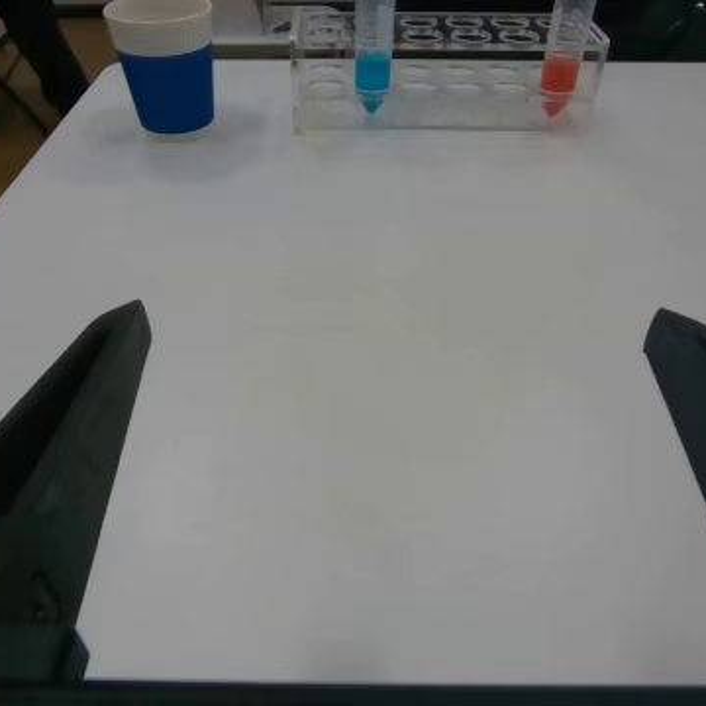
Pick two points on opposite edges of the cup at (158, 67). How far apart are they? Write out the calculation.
Actual span ≈ 6.2 cm
Opposite edges: (124, 67), (210, 67)
Apparent span = 210 - 124 = 86 px
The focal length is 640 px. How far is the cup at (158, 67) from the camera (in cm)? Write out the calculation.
Depth = focal length · actual span / apparent span = 640 · 6.2 / 86 = 46.1 cm
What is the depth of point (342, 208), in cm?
42.4
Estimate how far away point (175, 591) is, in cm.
23.2
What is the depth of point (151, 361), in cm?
31.7
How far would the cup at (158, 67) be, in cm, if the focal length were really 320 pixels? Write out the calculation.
Depth = focal length · actual span / apparent span = 320 · 6.2 / 86 = 23.1 cm
